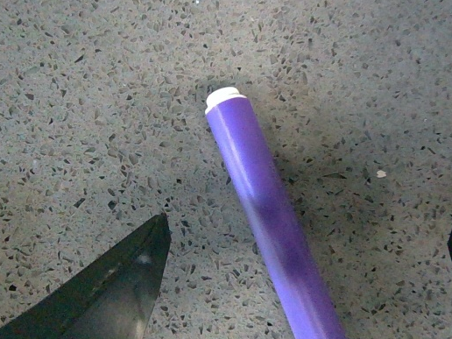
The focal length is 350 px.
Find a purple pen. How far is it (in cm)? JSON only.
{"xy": [299, 284], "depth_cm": 10.8}
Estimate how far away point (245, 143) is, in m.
0.112
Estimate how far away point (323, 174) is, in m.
0.125
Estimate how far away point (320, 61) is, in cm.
13.1
